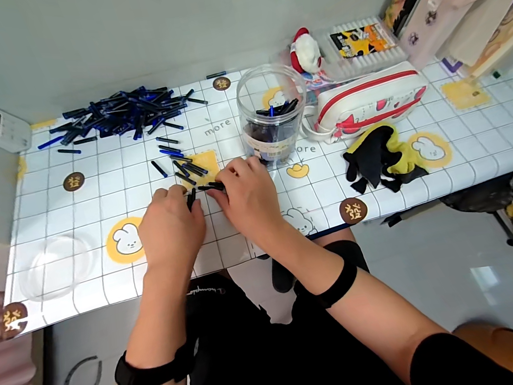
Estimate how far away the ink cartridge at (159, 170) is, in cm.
43.7
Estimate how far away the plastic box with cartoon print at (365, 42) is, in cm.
49.1
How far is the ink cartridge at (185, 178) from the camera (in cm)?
42.6
